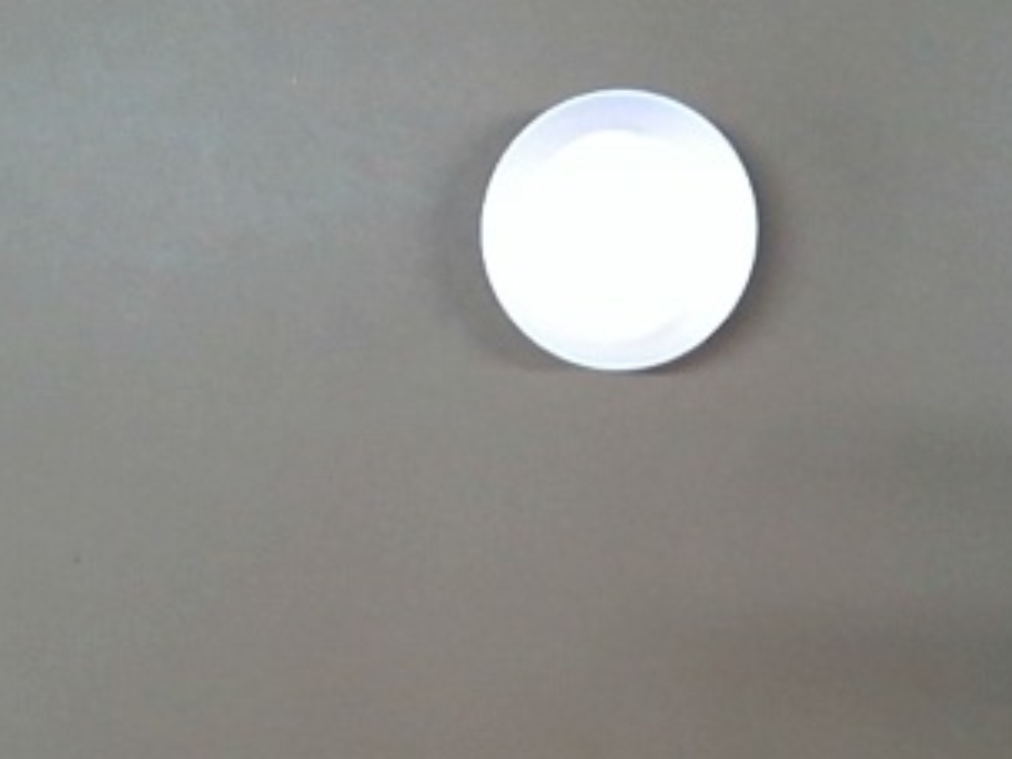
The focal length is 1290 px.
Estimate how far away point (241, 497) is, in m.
0.64
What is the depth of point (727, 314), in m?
0.61
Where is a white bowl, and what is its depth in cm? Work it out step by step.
Pixel: (624, 211)
Endpoints: (619, 91), (619, 367)
Apparent span = 367 - 91 = 276 px
Actual span ≈ 12.2 cm
Depth = focal length · actual span / apparent span = 1290 · 12.2 / 276 = 57.0 cm
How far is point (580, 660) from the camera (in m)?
0.64
